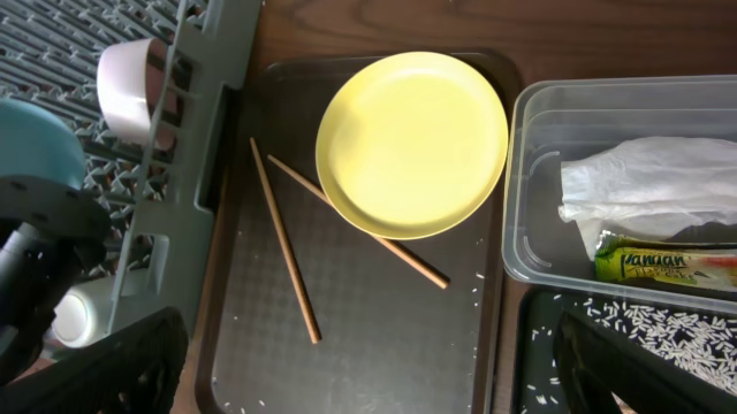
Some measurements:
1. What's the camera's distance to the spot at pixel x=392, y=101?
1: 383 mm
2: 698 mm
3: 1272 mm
1
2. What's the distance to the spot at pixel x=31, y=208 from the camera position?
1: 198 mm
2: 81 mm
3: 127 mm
1
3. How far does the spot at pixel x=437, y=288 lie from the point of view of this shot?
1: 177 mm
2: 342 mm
2
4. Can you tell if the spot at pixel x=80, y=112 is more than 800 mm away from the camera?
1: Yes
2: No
2
